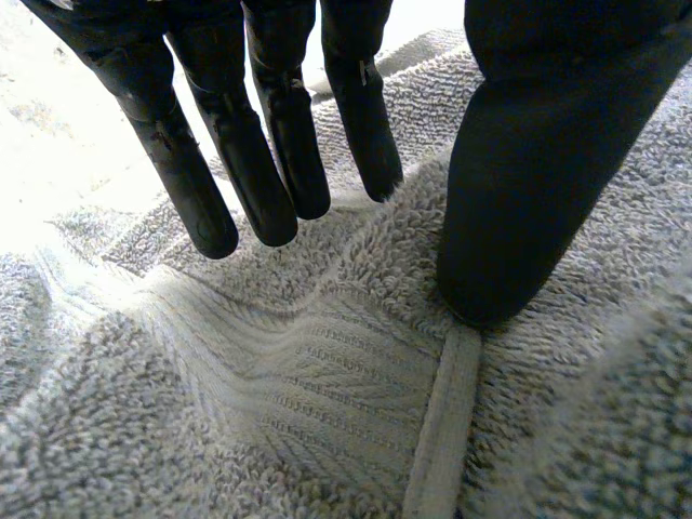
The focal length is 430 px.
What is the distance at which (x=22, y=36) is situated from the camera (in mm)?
483

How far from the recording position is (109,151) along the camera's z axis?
0.560 metres

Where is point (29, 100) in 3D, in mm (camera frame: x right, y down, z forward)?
(-374, -193, 496)

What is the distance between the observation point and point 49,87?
1.663 feet

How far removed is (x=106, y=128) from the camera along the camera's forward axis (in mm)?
553

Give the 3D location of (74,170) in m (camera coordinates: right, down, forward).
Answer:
(-0.348, -0.119, 0.537)

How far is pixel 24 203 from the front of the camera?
509mm

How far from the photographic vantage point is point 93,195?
0.547m

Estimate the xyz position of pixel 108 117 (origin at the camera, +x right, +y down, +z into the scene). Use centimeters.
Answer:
(-31.3, -19.2, 55.3)

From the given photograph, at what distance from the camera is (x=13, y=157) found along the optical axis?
1.623ft

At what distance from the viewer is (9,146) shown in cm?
49.1

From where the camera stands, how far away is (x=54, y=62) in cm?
50.6

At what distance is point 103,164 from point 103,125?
5.0 cm
